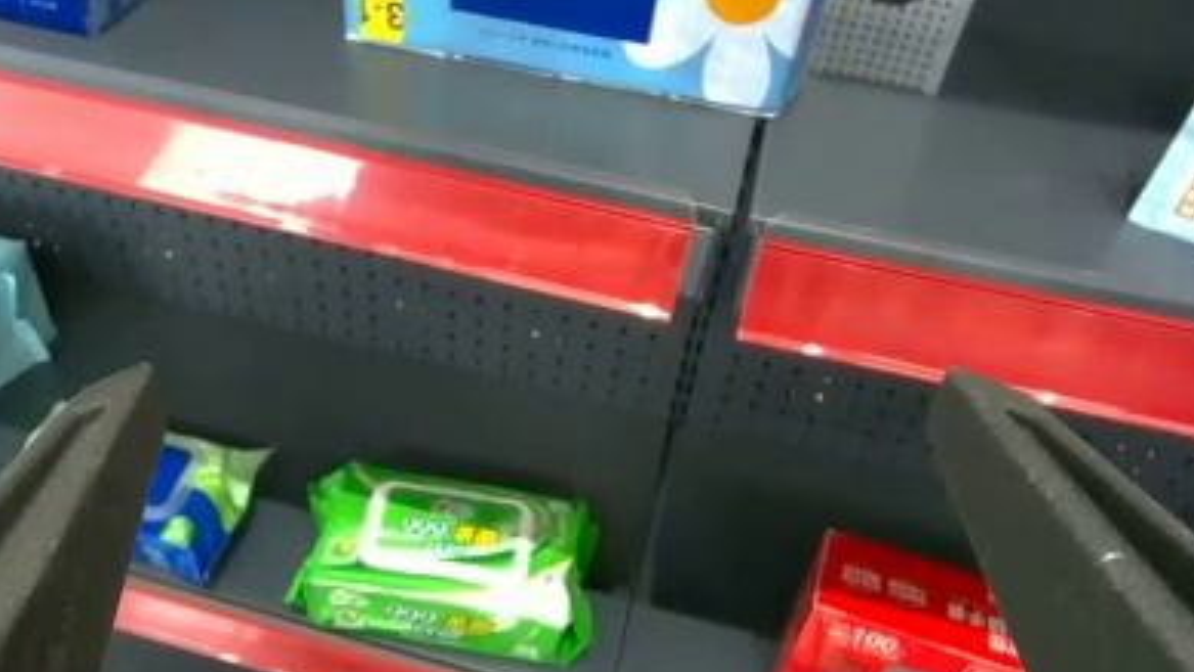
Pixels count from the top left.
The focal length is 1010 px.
[request] Work out how long the green wipes pack at (440,556) is.
[reply] About 6.9 in
[request] How wide is the green wipes pack at (440,556) where the fingers would close on it?
[reply] About 4.3 in
[request] In this picture, how far from the camera is the green wipes pack at (440,556)?
[reply] About 25.7 in
